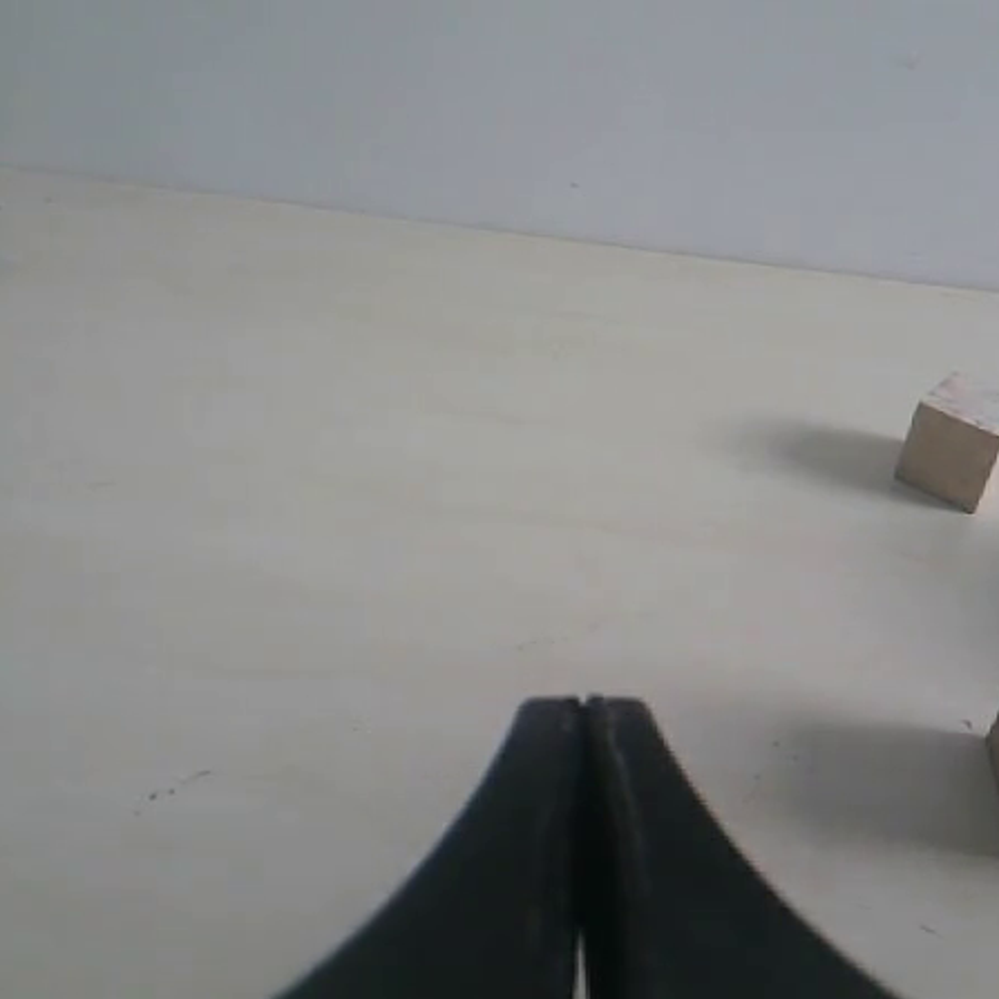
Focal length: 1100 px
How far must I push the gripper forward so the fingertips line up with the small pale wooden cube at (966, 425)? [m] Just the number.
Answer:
0.34
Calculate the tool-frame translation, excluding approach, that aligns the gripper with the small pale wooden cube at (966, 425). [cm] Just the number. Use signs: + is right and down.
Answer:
(16, 7)
